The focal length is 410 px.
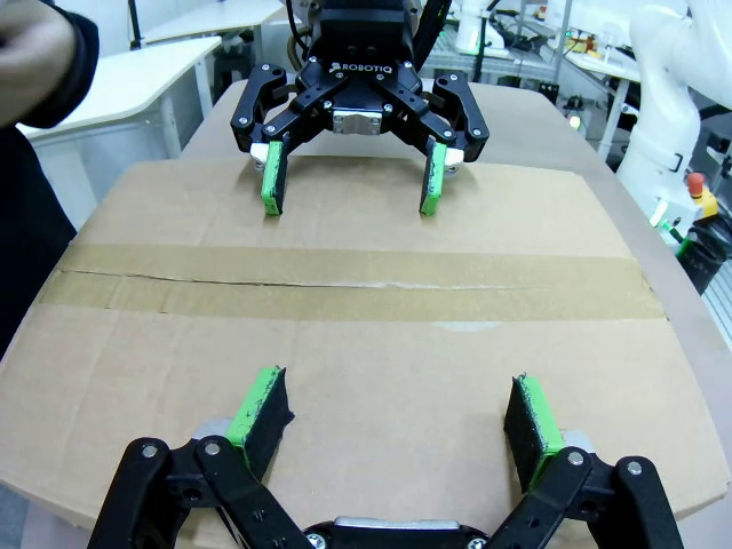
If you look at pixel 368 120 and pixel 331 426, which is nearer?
pixel 331 426

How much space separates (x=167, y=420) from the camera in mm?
141

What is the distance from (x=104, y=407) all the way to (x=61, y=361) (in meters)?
0.039

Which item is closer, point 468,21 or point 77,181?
point 77,181

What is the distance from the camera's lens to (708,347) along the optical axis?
0.291 meters

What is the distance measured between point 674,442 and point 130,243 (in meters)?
0.292

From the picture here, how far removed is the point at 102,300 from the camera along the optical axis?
18.2 cm

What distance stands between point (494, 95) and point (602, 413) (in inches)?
25.98

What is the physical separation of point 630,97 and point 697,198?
131.2 centimetres

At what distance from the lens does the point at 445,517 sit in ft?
0.392

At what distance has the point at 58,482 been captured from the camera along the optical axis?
112mm

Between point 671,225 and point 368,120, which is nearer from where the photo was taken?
point 368,120

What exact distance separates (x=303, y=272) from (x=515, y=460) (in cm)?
12.6

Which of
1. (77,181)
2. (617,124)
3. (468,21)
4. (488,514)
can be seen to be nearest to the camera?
(488,514)

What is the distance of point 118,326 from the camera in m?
0.171

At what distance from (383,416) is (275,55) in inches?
115.18

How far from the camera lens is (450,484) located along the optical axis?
128 mm

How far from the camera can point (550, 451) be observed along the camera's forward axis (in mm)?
96

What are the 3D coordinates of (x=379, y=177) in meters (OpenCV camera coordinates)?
(0.009, -0.066, 0.259)

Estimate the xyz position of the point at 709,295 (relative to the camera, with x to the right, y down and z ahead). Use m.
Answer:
(0.576, 0.025, 0.523)

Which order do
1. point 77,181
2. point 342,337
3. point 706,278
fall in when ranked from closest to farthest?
point 342,337 < point 706,278 < point 77,181

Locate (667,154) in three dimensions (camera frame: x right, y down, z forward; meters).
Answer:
(0.463, -0.193, 0.497)

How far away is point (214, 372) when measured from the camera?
0.516ft
